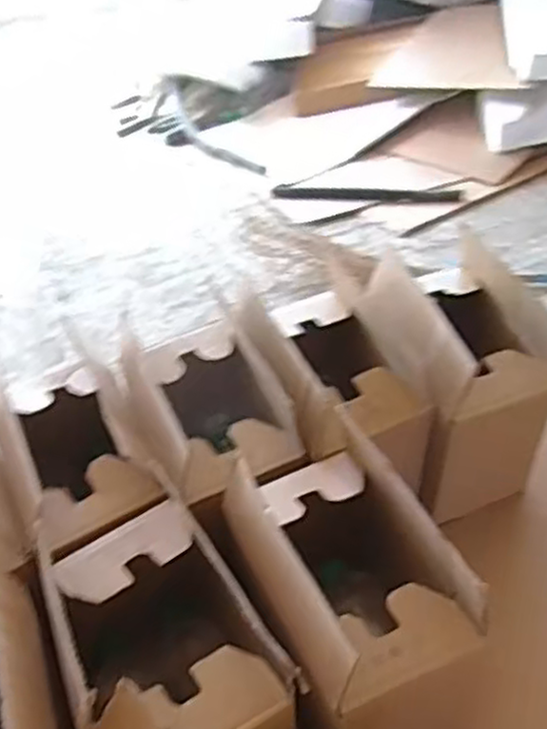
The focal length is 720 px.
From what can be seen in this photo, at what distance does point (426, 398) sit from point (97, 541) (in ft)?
1.119

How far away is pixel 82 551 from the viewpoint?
1.938ft

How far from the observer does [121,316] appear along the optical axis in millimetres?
2635

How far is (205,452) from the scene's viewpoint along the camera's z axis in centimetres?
67.6

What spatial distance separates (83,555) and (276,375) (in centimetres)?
24.1

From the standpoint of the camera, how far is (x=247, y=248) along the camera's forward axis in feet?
9.044

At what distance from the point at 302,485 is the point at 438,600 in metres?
0.163

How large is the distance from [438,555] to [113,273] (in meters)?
2.419

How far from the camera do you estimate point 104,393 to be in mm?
677

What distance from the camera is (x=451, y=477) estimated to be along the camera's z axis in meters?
0.750

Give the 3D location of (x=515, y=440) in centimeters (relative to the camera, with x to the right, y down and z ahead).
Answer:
(25.1, 8.5, 75.4)

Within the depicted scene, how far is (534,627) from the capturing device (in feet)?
3.438

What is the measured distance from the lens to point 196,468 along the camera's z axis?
2.173 ft

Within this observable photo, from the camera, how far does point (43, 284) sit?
2792 millimetres

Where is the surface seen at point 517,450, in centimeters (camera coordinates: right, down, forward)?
(26.0, 9.7, 76.9)

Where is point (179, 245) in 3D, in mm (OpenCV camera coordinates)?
(-355, -412, 2867)
